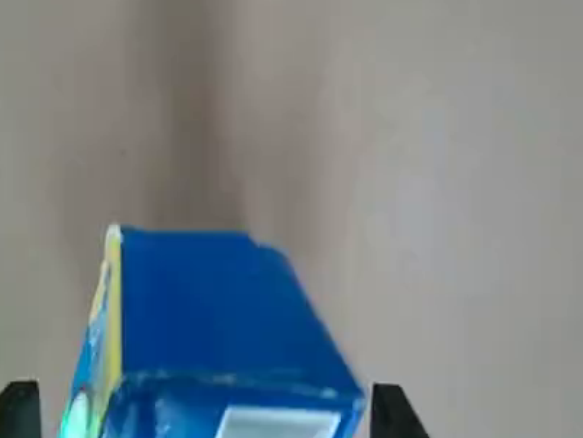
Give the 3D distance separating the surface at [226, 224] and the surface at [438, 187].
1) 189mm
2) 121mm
1
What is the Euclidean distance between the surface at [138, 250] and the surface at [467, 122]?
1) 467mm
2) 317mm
2
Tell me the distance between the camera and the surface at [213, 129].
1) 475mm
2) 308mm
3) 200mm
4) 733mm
1
